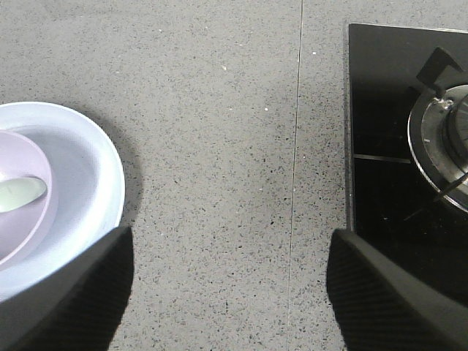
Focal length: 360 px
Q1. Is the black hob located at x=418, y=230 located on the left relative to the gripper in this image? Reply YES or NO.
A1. NO

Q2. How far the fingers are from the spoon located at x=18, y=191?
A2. Roughly 0.296 meters

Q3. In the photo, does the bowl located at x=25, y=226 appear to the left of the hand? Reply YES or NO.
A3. YES

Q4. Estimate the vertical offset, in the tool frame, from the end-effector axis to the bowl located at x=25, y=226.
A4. Down 0.108 meters

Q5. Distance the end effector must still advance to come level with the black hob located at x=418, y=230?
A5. Roughly 0.203 meters

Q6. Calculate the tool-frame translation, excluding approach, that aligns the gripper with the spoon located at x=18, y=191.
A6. Left 0.198 meters, then down 0.074 meters

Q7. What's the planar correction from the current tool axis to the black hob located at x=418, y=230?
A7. Right 0.180 meters, then down 0.115 meters

